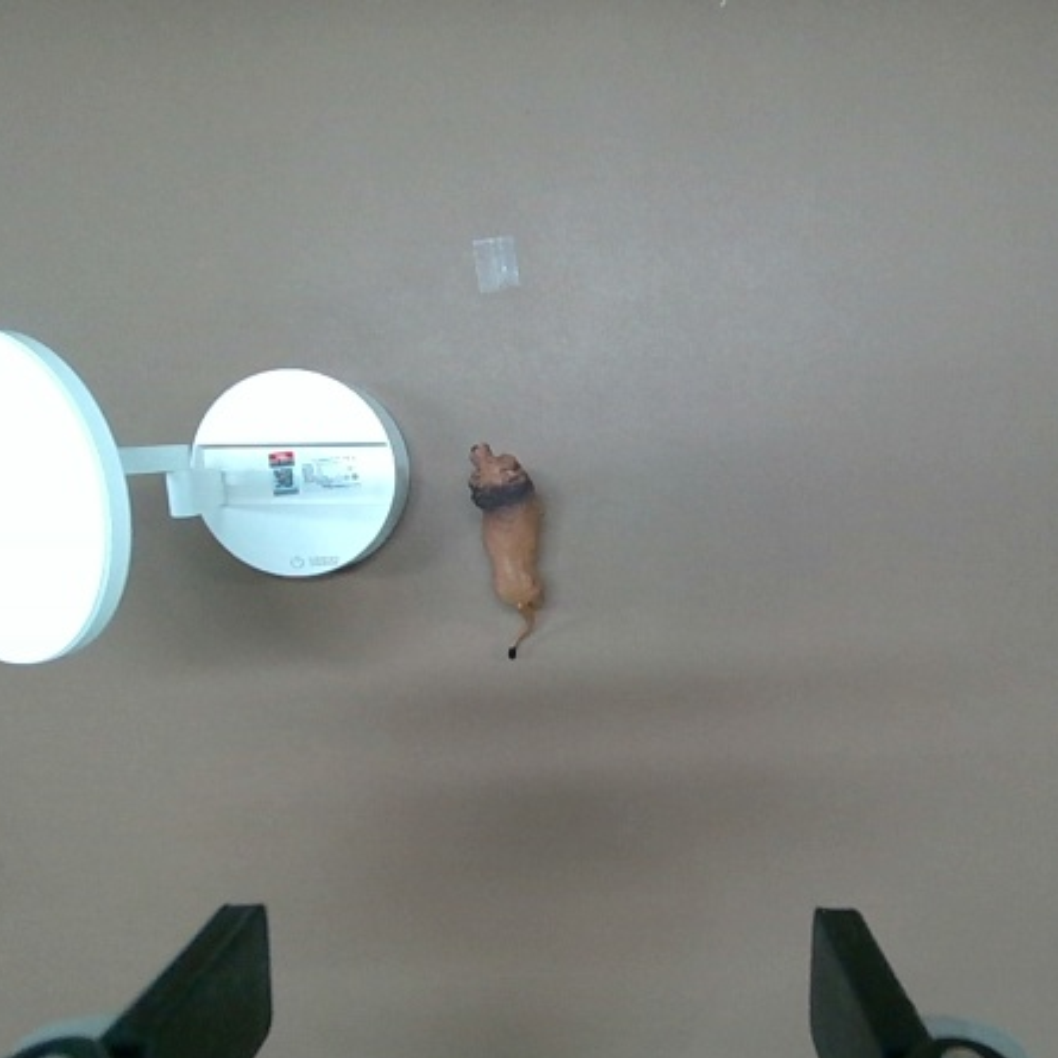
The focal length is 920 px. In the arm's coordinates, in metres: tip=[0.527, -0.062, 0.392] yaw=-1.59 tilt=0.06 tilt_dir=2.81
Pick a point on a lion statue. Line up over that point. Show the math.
Lion statue: pixel (514, 548)
Spot straight below the gripper: (598, 585)
Error right in the image ≈ -0.045 m
Error up in the image ≈ 0.028 m
Image right, in the arm's axes = (cos(yaw), sin(yaw)) = (cos(-1.59), sin(-1.59)) = (-0.019, -1.000)
Image up, in the arm's axes = (-sin(yaw), cos(yaw)) = (1.000, -0.019)
Move = error right × image right + error up × image up = -0.045 × (-0.019, -1.000) + 0.028 × (1.000, -0.019) = (0.029, 0.044) m
New position = tip + move = (0.527, -0.062) + (0.029, 0.044) = (0.556, -0.018) m
Length of the move = √(0.029² + 0.044²) = 0.053 m
Lined up before the move (within 0.02 m)? 0.053 ≥ 0.02, so no
